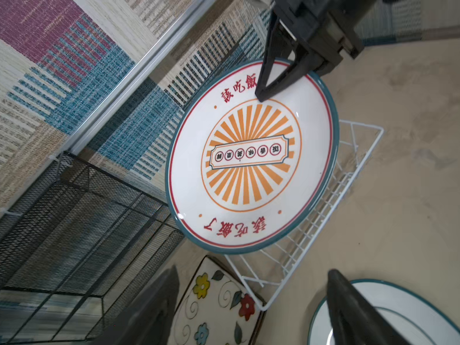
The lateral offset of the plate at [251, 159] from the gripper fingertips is 0.002 meters left.
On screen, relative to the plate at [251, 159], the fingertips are lower.
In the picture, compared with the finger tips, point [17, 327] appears lower.
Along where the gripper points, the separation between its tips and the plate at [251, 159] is 0.126 meters.
